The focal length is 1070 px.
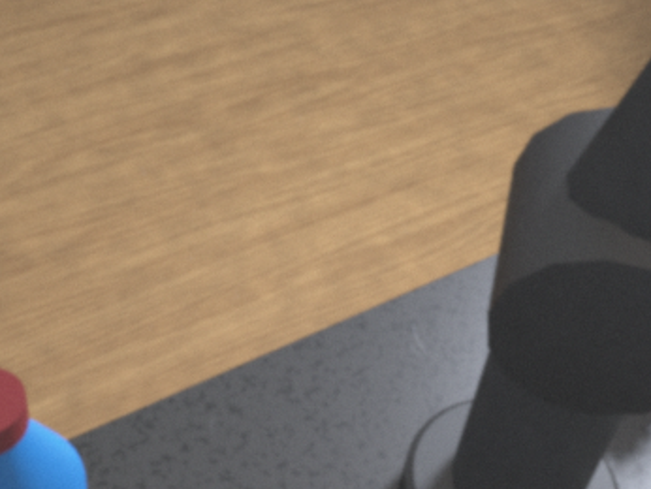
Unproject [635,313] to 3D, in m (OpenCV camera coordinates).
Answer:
(0.111, 0.025, 0.389)

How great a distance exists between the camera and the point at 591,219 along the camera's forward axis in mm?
393

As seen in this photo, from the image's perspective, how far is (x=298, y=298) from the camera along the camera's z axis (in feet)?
6.041

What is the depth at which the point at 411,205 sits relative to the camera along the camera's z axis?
2.037 m

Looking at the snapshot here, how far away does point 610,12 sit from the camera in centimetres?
260.0

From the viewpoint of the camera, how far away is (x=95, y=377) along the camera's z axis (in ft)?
5.504

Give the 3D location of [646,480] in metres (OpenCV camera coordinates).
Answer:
(0.177, 0.131, 0.602)

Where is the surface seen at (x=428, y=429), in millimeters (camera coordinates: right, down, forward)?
(54, 98, 568)

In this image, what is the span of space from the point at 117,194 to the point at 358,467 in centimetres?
146.3

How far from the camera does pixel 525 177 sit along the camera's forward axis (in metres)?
0.438

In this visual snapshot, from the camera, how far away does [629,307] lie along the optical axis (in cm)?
38.8

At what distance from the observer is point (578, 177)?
15.86 inches

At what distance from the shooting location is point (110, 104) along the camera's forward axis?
2.163 m
